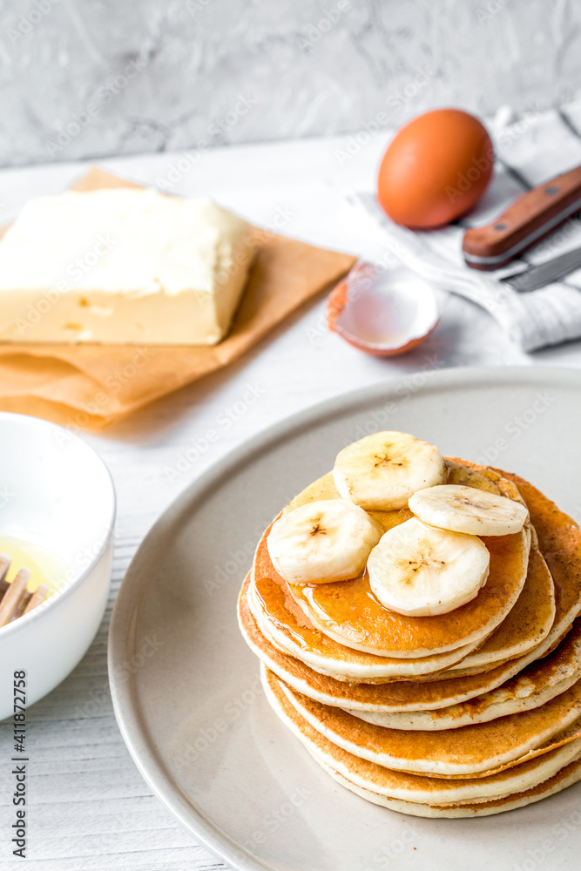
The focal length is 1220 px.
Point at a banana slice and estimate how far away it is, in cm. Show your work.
Location: (427, 569)
Opposite edges: (368, 571), (488, 567)
Apparent size = √((488 − 368)² + (571 − 567)²) = 120 px
Real size ≈ 3.1 cm
Depth = focal length × real size / apparent size = 1220 × 3.1 / 120 = 31.5 cm
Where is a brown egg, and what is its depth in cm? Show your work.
Location: (435, 169)
Opposite edges: (391, 219), (478, 120)
Apparent size = √((478 − 391)² + (219 − 120)²) = 132 px
Real size ≈ 6.2 cm
Depth = focal length × real size / apparent size = 1220 × 6.2 / 132 = 57.3 cm
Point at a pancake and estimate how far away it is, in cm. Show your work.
Location: (392, 626)
Opposite edges: (256, 582), (523, 584)
Apparent size = √((523 − 256)² + (584 − 582)²) = 267 px
Real size ≈ 6.9 cm
Depth = focal length × real size / apparent size = 1220 × 6.9 / 267 = 31.5 cm
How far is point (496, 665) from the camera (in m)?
0.322
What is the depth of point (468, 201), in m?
0.579
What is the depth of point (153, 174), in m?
0.708
